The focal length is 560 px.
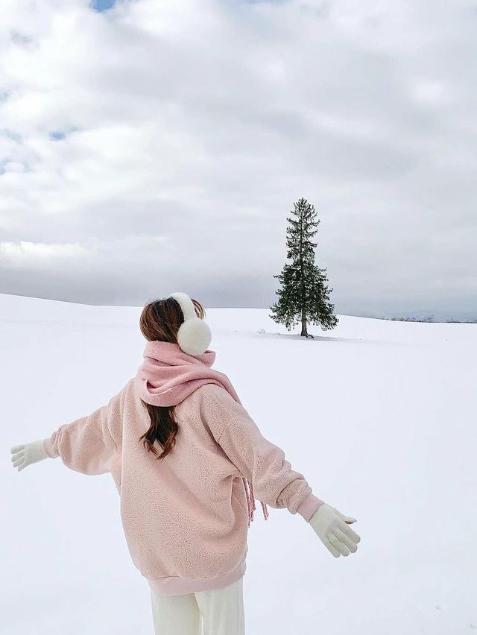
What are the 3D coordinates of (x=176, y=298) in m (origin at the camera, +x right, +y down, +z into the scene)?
(-0.21, -0.06, 1.92)

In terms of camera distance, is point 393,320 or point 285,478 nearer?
point 285,478

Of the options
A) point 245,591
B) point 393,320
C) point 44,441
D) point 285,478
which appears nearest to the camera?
point 285,478

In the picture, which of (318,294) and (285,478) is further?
(318,294)

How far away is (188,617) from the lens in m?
1.89

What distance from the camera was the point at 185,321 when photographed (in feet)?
6.08

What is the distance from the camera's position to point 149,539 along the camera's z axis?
1.82 m

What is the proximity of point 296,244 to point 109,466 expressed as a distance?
1785cm

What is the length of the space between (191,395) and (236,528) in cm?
46

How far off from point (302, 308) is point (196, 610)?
16975 millimetres

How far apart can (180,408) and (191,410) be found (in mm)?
39

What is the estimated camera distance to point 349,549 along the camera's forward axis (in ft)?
5.51

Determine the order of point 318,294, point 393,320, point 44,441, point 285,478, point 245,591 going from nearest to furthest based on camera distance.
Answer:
point 285,478, point 44,441, point 245,591, point 318,294, point 393,320

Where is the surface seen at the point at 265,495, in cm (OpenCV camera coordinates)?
(8, 53, 169)

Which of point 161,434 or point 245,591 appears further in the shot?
point 245,591

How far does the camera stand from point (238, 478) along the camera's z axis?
190 centimetres

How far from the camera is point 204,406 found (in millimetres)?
1768

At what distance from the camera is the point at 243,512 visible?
1.87 m

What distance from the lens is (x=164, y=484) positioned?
1.80 meters

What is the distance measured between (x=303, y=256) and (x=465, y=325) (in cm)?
837

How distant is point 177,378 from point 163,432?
0.61 ft

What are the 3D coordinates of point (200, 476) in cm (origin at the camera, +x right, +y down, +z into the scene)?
(-12, 50, 176)

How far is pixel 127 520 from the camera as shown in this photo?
6.10ft
